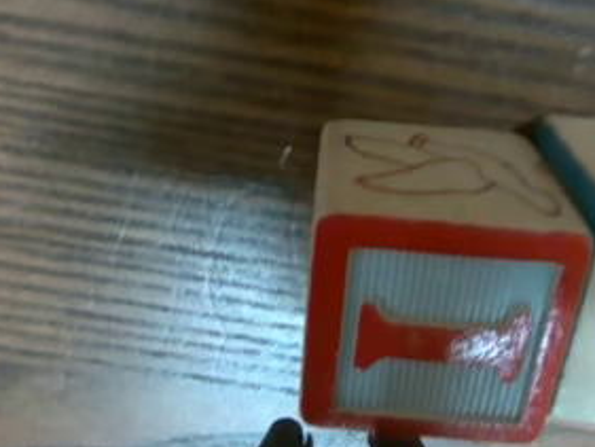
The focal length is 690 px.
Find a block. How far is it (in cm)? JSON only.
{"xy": [452, 236], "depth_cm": 7.2}
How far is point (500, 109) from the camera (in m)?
0.096
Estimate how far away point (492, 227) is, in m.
0.071
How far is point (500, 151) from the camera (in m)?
0.090
